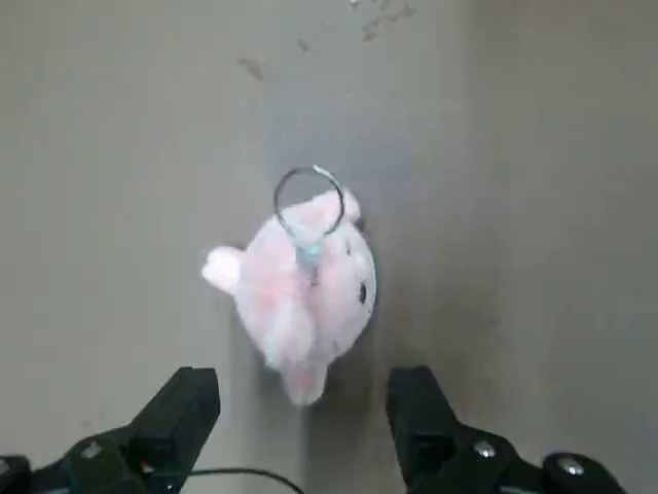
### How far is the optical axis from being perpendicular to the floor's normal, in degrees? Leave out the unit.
86

